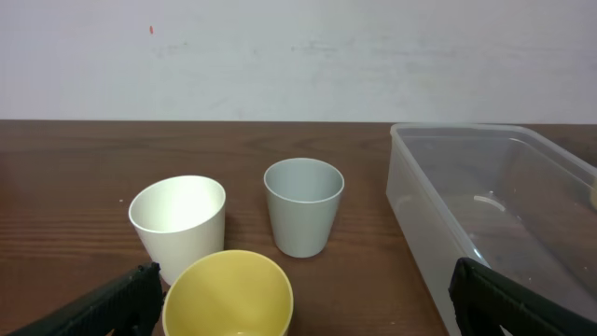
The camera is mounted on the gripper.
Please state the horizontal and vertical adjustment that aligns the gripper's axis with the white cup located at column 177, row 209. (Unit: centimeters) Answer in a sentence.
The sideways and vertical offset from the gripper's axis to the white cup located at column 177, row 209 is 11.9cm to the left and 9.2cm down.
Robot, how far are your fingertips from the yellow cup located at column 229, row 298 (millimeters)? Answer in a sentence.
The yellow cup located at column 229, row 298 sits 155mm from the gripper's fingertips.
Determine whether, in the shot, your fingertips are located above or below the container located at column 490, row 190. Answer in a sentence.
In the shot, the fingertips are below the container located at column 490, row 190.
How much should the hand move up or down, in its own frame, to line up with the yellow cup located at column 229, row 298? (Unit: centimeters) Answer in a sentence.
The up/down offset of the yellow cup located at column 229, row 298 from the tool axis, in the gripper frame, is 11.5cm down.
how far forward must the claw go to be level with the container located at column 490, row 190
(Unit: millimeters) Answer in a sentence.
The forward offset of the container located at column 490, row 190 from the gripper's fingertips along the tool axis is 293mm.
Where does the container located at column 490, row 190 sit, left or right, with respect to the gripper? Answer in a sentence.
With the gripper as reference, the container located at column 490, row 190 sits to the right.
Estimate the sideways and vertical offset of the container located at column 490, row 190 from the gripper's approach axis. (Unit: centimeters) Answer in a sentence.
The sideways and vertical offset from the gripper's axis to the container located at column 490, row 190 is 26.4cm to the right and 14.0cm down.
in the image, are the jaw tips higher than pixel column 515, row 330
Yes.
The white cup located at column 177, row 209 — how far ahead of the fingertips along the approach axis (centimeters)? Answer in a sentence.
To be level with the white cup located at column 177, row 209, the gripper must still advance 17.4cm.
